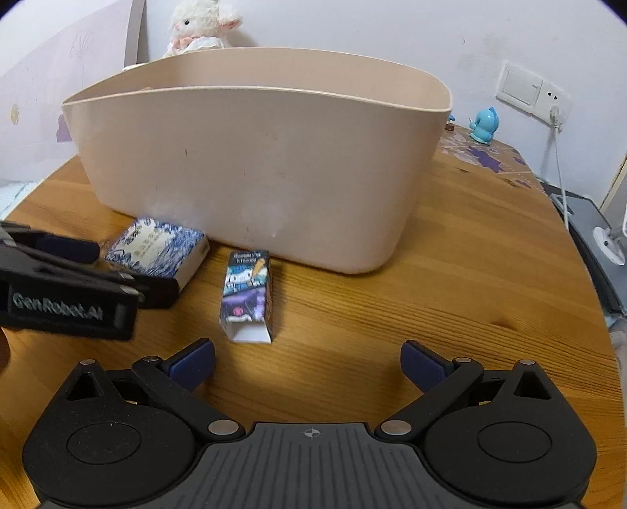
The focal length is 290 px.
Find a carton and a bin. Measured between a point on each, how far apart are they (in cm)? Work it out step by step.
Carton: at (247, 295), depth ≈ 15.1 cm
Bin: at (255, 165), depth ≈ 13.2 cm
Difference across the image ≈ 6.4 cm
Depth difference = 15.1 − 13.2 = 1.9 cm
Total distance = √(difference across the image² + depth difference²) = √(6.4² + 1.9²) = 6.7 cm
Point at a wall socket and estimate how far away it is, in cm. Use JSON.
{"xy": [530, 91], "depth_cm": 36.2}
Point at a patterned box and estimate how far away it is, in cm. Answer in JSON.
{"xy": [156, 250], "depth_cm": 16.9}
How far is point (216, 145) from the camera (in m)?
0.127
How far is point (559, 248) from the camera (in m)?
0.248
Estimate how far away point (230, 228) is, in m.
0.176
